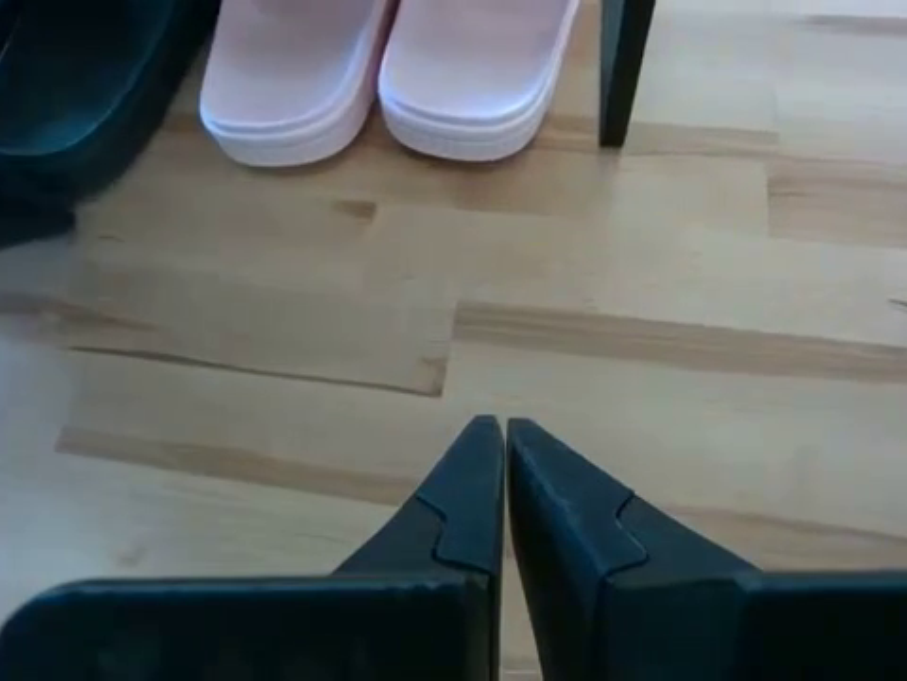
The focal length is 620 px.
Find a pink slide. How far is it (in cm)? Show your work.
Location: (475, 50)
Endpoints: (380, 80), (556, 80)
Apparent size = 556 - 380 = 176 px
Actual size ≈ 7.7 cm
Distance = focal length · actual size / apparent size = 620 · 7.7 / 176 = 27.1 cm
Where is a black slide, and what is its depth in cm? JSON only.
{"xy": [68, 106], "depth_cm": 28.4}
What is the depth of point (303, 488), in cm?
24.0
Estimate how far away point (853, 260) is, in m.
0.25
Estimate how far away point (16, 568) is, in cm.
23.9
